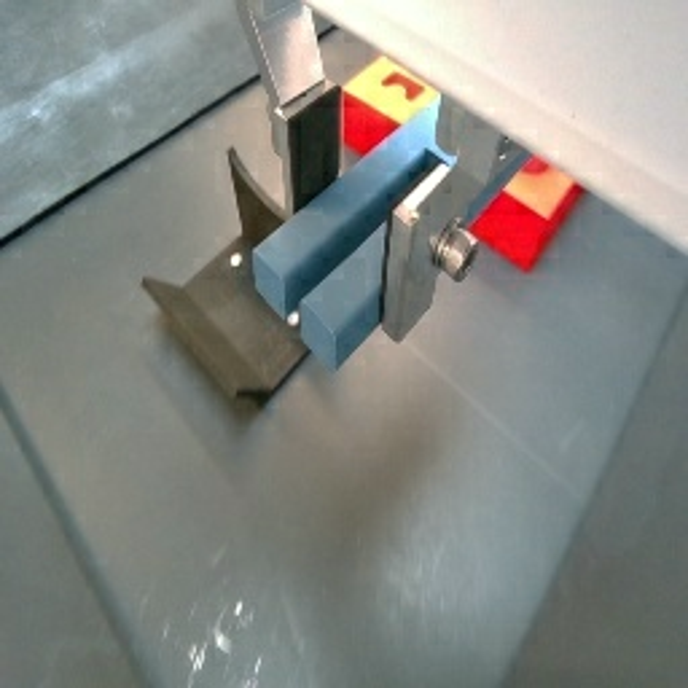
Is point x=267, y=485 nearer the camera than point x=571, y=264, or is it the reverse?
Point x=267, y=485.

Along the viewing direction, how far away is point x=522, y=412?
31.5 cm.

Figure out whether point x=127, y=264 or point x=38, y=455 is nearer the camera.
Point x=38, y=455.

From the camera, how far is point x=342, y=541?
27.5 cm.

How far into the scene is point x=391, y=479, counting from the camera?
29.3 cm.

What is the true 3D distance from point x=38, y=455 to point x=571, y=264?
45.7 cm.

